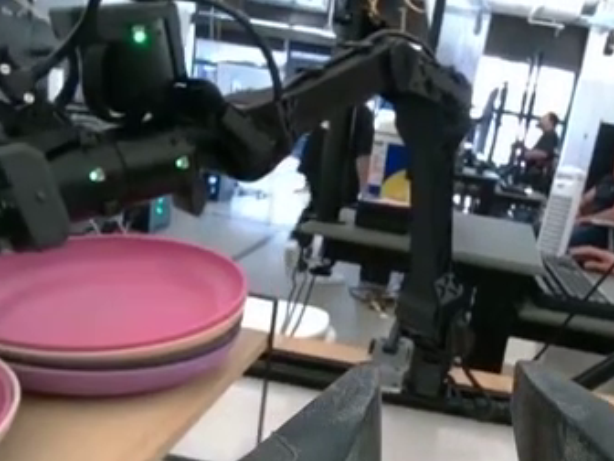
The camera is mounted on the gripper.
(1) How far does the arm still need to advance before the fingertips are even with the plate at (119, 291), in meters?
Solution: 0.329
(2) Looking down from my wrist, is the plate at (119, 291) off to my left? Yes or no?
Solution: yes
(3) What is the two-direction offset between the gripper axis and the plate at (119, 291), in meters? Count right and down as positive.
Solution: (-0.222, 0.097)
